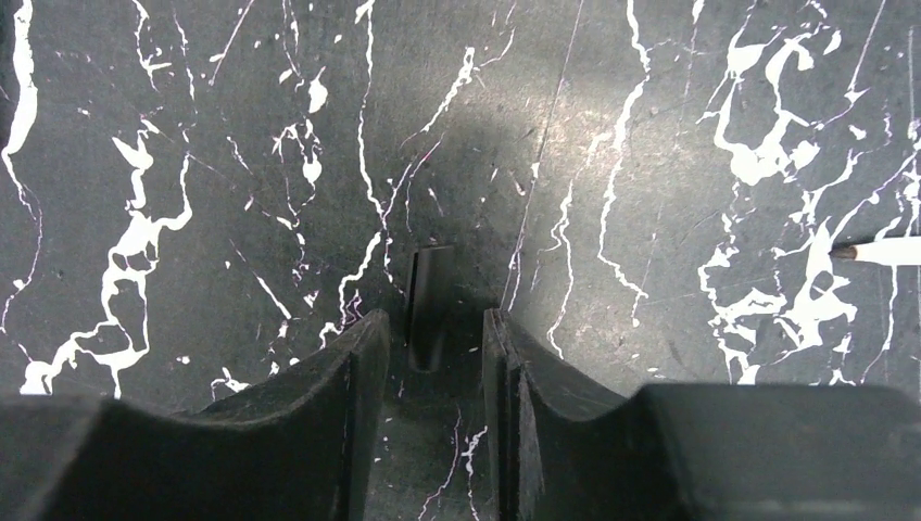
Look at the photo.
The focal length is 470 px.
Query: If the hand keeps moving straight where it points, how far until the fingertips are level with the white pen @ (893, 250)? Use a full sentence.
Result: The forward offset of the white pen @ (893, 250) from the gripper's fingertips along the tool axis is 0.7 centimetres.
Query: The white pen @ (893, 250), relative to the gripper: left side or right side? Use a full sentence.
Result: Relative to the end effector, the white pen @ (893, 250) falls on the right.
